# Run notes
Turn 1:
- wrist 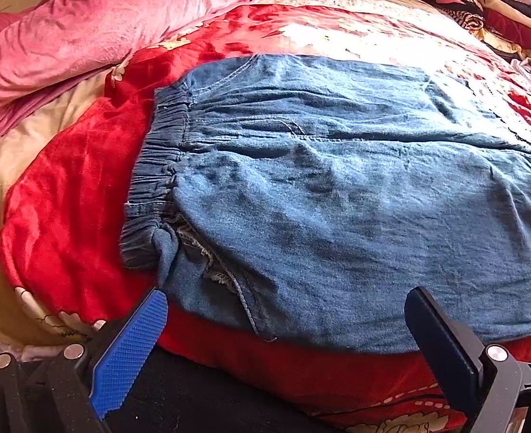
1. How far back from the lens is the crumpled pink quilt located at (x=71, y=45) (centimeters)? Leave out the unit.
29.9
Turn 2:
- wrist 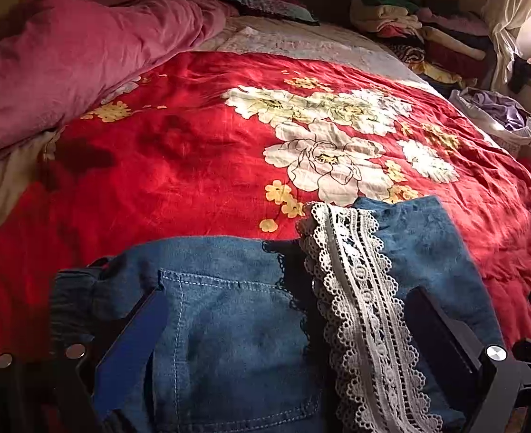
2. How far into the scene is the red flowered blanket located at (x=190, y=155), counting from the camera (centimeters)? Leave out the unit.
31.6
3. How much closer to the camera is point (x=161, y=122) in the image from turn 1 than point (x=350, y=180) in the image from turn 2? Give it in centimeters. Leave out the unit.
8.2
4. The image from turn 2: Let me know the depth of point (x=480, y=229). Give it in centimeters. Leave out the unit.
30.2
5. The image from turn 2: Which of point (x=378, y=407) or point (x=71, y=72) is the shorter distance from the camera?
point (x=378, y=407)
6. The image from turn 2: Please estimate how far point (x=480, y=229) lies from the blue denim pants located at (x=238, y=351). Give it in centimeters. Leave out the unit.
32.8
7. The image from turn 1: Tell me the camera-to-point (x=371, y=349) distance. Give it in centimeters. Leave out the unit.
14.9
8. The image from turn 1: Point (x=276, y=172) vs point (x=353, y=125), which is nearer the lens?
point (x=276, y=172)
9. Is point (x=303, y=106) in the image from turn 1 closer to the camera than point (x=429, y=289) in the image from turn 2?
No.
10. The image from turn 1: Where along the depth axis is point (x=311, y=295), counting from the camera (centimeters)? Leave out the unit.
15.9
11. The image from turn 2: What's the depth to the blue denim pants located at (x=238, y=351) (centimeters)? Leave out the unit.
16.7
